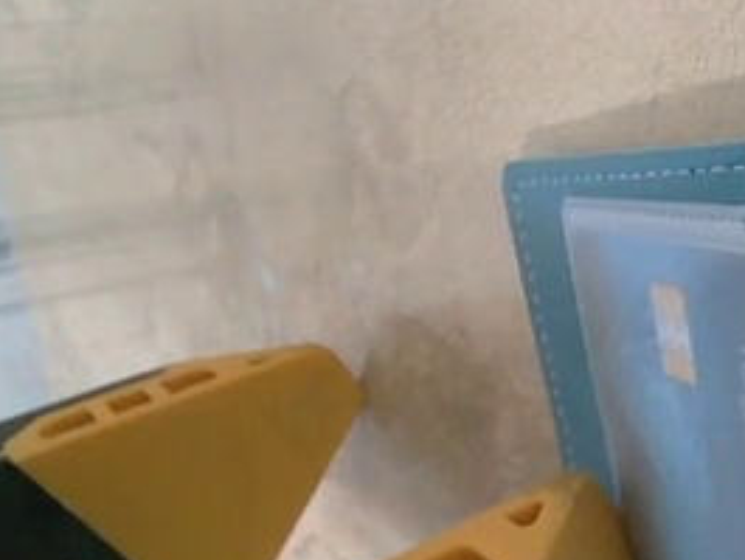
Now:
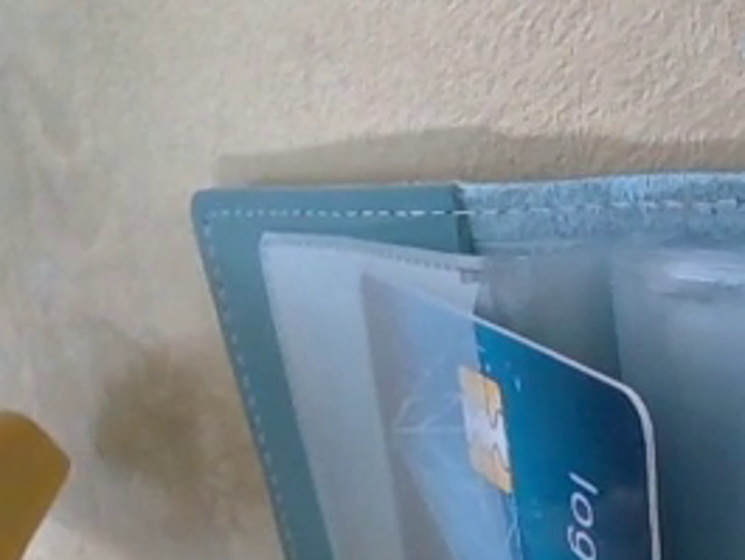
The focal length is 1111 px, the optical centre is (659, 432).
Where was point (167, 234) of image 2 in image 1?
[487, 241]
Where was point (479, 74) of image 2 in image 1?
out of view
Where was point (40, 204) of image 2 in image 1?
[363, 209]
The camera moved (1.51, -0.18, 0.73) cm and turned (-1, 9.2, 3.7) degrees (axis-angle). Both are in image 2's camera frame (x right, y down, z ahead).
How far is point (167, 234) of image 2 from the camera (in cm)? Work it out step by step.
Same point in image 1: (487, 241)
Lens distortion: small
Corrected for the turn = (487, 241) rotated by (1, -9.2, -3.7) degrees = (284, 231)
Disparity in x = 284 − 167 = 117 px
Pixels from centre = 284 − 659 = -375 px
Depth = (focal length × move right − pixels from centre × move ahead) ÷ disparity = (1111 × 1.51 − (-375) × 0.73) ÷ 117 = (1677.61 − (-273.75)) ÷ 117 = 1951.36 ÷ 117 = 16.7 cm
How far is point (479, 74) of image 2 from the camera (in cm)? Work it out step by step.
Same point in image 1: out of view, so can't triangulate
Depth ≈ 10.8 cm
